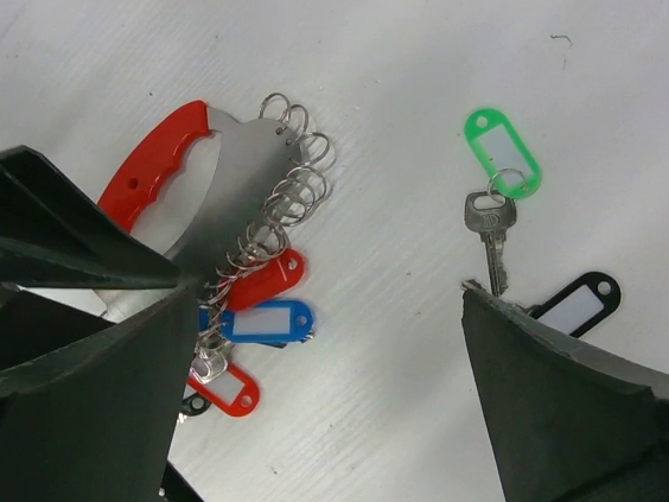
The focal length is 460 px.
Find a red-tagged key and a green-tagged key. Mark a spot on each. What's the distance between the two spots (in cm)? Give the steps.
Red-tagged key: at (281, 274), depth ~ 24.5 cm
Green-tagged key: at (514, 172), depth ~ 22.6 cm
Gap in the image plane ~ 12.7 cm
Depth gap = 24.5 - 22.6 = 1.9 cm
Straight-line distance = sqrt(gap in the image plane**2 + depth gap**2) = sqrt(12.7**2 + 1.9**2) = 12.8 cm
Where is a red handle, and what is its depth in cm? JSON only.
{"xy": [134, 188], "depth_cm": 25.9}
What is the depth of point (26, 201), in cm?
16.5
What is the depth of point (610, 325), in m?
0.22
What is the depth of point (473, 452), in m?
0.23
